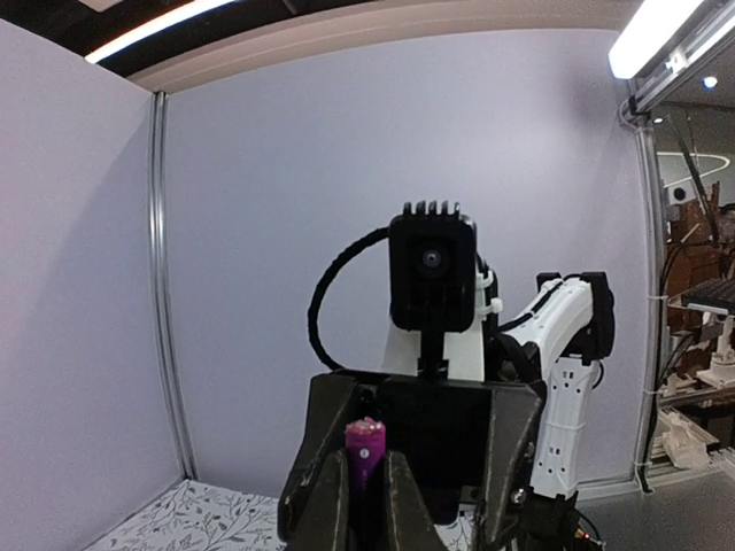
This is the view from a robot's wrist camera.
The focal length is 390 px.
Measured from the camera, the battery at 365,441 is 0.090 m away.
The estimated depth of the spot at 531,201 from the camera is 0.649 m.
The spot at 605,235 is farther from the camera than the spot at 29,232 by 0.119 m.
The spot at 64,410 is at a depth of 0.531 m.
